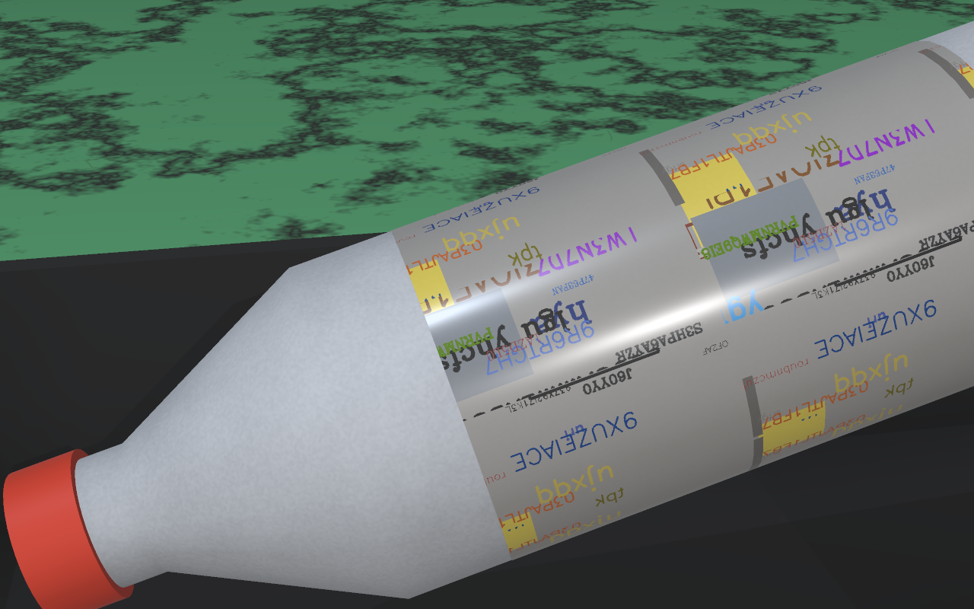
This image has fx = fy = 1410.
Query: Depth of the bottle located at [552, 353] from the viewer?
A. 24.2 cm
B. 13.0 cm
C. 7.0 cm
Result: A
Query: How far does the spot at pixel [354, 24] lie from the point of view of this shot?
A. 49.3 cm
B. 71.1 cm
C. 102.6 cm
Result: C
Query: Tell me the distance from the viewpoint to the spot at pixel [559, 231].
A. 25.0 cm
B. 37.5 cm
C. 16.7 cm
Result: A
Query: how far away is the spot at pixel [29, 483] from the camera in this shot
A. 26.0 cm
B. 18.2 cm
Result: A
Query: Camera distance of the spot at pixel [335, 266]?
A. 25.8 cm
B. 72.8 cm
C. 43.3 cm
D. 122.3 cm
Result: A
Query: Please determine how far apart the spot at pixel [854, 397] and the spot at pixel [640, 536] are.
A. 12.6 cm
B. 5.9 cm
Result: A
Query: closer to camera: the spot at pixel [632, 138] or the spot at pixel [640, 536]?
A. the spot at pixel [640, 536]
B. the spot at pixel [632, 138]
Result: A
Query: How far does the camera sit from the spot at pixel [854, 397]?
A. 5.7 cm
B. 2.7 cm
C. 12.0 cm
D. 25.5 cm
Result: D
